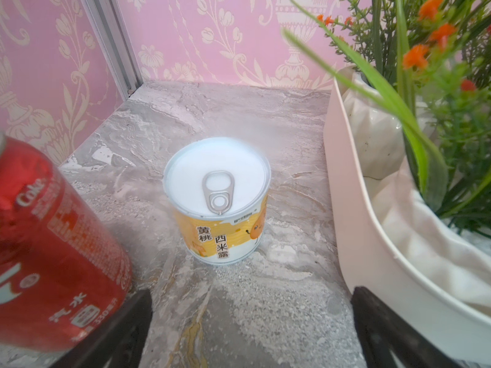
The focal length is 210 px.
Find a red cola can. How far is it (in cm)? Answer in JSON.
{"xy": [24, 238], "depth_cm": 7.6}
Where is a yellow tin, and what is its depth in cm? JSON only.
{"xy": [218, 197], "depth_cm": 13.3}
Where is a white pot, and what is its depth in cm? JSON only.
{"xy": [372, 127], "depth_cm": 19.2}
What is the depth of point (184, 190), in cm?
13.5
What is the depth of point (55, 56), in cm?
28.3
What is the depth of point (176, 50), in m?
0.388
